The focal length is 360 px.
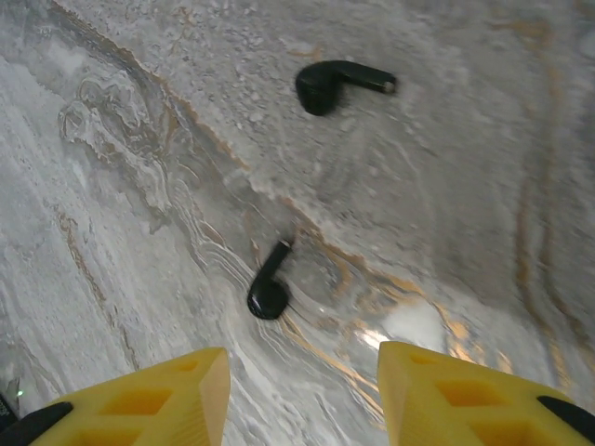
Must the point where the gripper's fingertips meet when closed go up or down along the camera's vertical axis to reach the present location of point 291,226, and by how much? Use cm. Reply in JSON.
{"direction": "up", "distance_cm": 3.4}

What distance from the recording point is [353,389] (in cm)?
13.7

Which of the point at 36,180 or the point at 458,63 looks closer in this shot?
the point at 458,63

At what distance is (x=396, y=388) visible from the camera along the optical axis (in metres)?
0.078

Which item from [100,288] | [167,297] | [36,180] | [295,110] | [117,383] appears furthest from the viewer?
[36,180]

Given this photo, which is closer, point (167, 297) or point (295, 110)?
point (295, 110)

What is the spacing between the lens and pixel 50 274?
0.249 meters

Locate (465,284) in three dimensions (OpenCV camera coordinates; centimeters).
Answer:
(5.1, 1.9, 11.1)

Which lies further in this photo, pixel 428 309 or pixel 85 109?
pixel 85 109

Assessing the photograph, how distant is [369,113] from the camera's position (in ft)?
0.388

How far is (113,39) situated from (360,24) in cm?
13.1

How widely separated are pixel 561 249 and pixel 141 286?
187mm

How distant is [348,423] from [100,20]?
0.220m

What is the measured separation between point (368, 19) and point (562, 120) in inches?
2.49

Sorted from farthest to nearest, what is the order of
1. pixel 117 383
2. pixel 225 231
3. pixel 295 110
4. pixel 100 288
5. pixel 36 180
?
pixel 36 180
pixel 100 288
pixel 225 231
pixel 295 110
pixel 117 383

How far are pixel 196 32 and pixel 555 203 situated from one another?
0.144 metres

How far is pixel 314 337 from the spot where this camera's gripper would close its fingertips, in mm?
51

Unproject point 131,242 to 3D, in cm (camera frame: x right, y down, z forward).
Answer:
(-9.0, 1.1, 19.5)

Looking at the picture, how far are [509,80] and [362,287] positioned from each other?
7.7cm

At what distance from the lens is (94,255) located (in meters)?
0.217

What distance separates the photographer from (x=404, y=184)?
0.380ft

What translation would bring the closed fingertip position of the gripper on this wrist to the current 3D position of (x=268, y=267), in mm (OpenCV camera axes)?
(-13, -19, 45)

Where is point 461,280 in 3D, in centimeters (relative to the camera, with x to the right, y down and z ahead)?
(5.0, 1.7, 11.1)

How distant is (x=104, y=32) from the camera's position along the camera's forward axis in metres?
0.181

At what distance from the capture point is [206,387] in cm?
7.5

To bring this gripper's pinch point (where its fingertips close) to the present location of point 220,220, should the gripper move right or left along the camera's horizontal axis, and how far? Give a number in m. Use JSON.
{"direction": "left", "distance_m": 0.035}

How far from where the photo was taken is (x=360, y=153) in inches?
4.80
